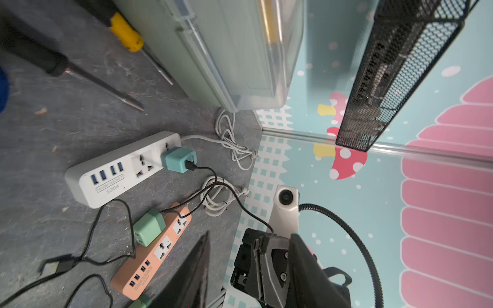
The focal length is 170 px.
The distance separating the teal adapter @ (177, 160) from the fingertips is 0.22 m.
